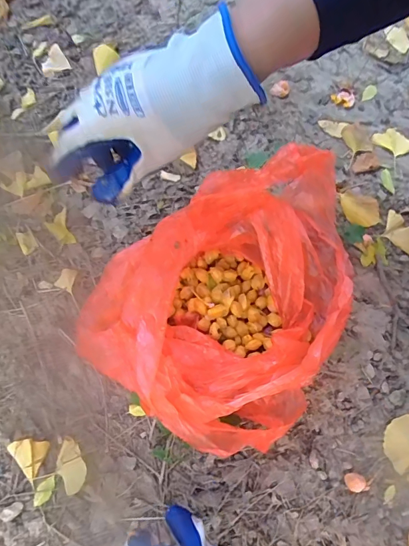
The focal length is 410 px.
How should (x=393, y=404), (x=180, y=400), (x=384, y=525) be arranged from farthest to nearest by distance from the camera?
(x=393, y=404)
(x=384, y=525)
(x=180, y=400)

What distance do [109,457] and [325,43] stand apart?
43.6cm

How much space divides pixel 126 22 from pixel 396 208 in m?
0.553

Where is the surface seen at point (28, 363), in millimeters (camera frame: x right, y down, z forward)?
(-208, 115, 508)

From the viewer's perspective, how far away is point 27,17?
80.1 centimetres

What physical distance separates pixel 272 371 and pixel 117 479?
202 millimetres

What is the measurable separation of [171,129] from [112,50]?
0.511m

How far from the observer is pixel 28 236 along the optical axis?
1.961 feet

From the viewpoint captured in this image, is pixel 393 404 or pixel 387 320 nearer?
pixel 393 404

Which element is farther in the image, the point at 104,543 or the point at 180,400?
the point at 104,543

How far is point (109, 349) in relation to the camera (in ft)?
1.368

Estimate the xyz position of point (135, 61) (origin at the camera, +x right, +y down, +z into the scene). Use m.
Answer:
(-0.047, -0.149, 0.330)

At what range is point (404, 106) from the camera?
2.261 ft

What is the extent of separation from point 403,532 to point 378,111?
610mm

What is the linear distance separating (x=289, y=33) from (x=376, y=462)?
1.369 ft

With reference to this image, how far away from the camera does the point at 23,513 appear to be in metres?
0.416

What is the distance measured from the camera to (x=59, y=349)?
0.512 metres

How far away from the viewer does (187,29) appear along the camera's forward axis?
755mm

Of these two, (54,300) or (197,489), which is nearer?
(197,489)

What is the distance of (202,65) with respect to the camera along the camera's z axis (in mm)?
316

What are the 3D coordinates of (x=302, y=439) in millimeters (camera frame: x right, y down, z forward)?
(112, 189, 430)

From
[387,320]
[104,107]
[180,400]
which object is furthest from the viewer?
[387,320]

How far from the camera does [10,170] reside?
0.673 meters
